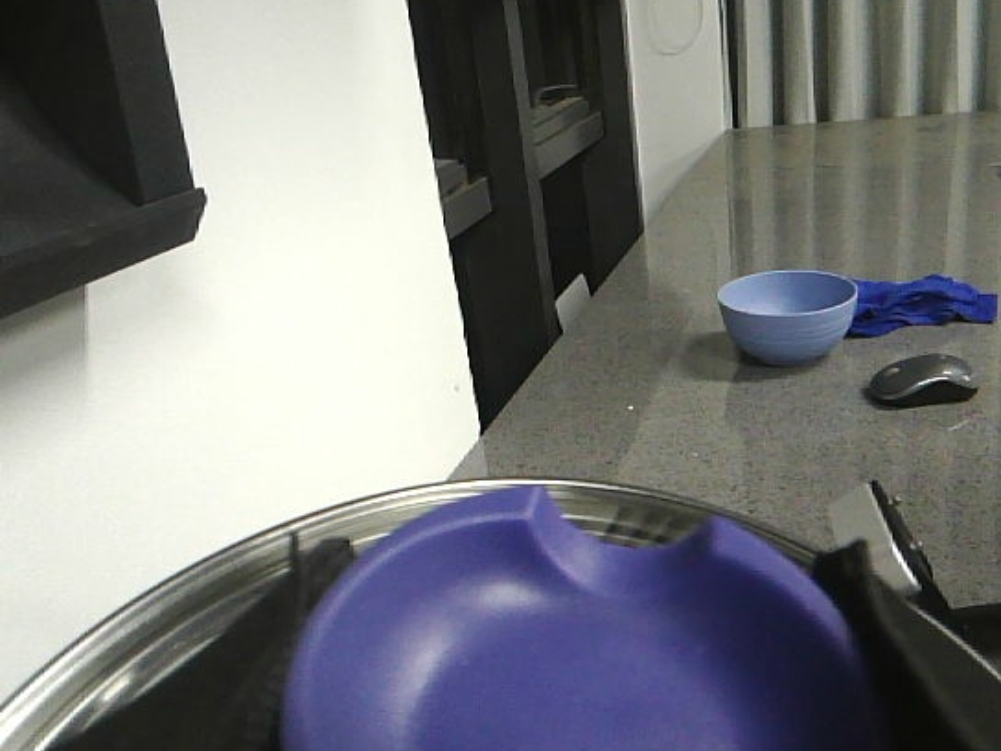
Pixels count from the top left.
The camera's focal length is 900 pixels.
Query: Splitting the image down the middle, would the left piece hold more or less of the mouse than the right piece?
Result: less
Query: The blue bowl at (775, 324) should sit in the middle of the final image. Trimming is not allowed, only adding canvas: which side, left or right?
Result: right
